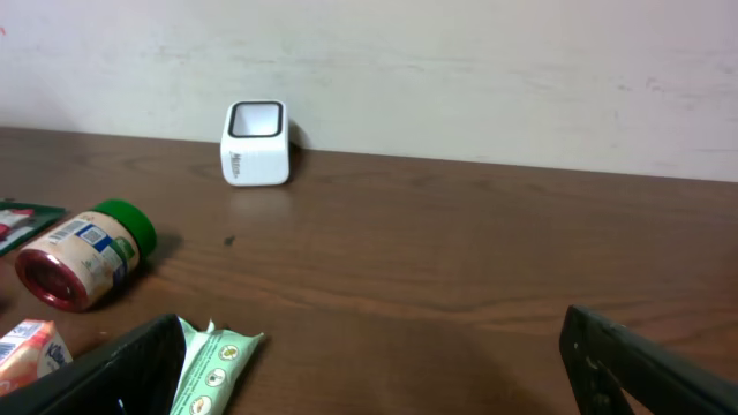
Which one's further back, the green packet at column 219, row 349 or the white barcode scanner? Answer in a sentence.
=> Of the two, the green packet at column 219, row 349 and the white barcode scanner, the farther is the white barcode scanner.
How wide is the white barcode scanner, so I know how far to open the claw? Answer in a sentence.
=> The span of the white barcode scanner from edge to edge is 8.7 cm.
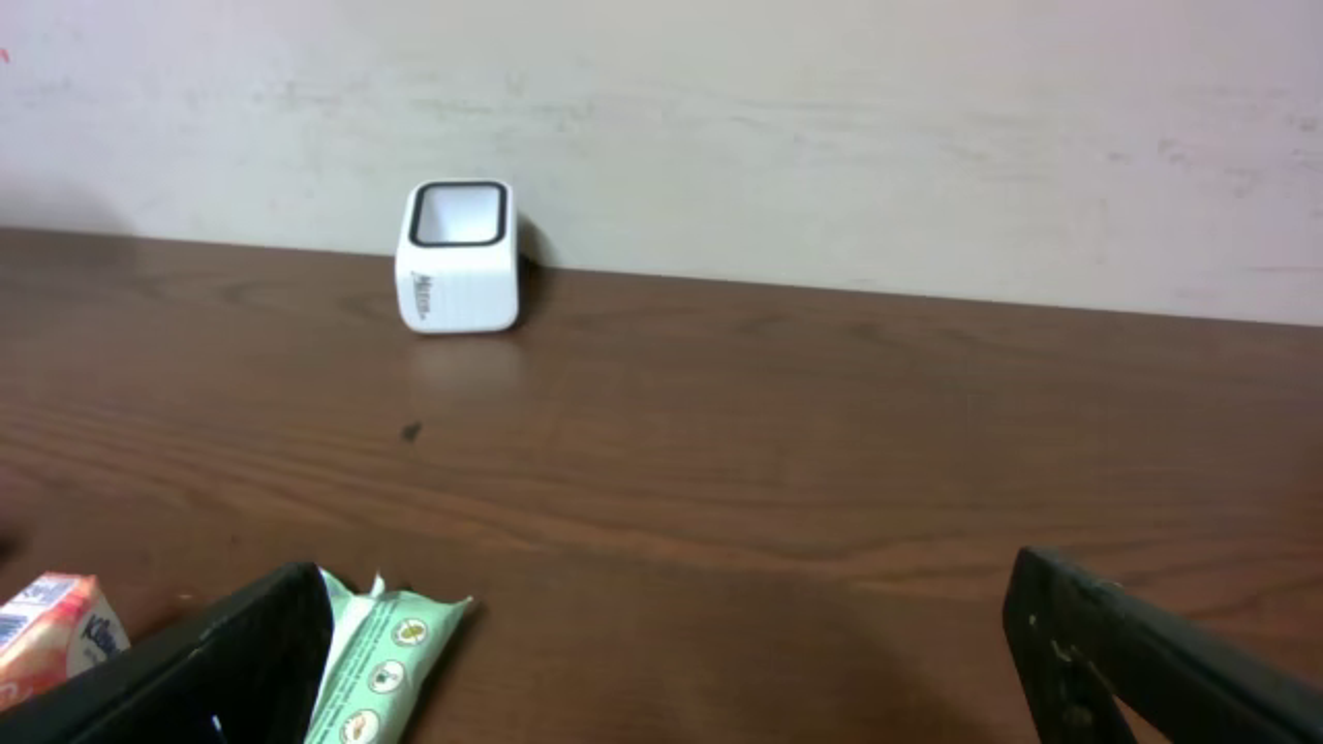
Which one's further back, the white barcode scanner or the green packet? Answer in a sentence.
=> Of the two, the white barcode scanner and the green packet, the farther is the white barcode scanner.
